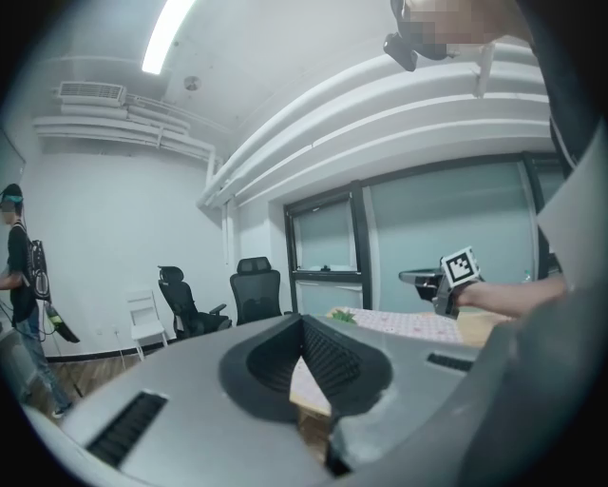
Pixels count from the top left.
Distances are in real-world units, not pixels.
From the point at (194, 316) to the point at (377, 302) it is 1786 millimeters.
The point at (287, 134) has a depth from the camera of 933 millimeters.
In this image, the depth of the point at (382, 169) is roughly 1037 millimeters.
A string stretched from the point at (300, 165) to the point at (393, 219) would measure 991 millimeters.
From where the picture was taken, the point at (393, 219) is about 1156 millimeters away.
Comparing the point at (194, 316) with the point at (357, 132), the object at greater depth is the point at (194, 316).
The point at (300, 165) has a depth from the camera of 1285 millimeters.
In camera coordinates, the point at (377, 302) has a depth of 1217 millimeters.
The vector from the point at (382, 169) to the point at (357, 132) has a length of 368 millimeters.
